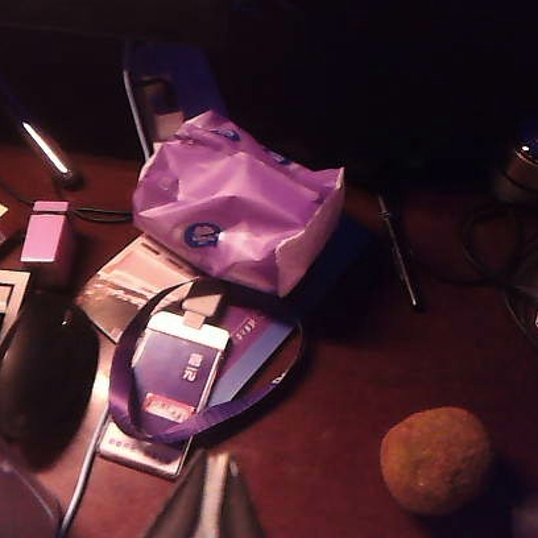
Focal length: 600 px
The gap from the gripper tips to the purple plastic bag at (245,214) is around 32.9cm.
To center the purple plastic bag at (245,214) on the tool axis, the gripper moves 1.3cm to the left and 11.9cm down.
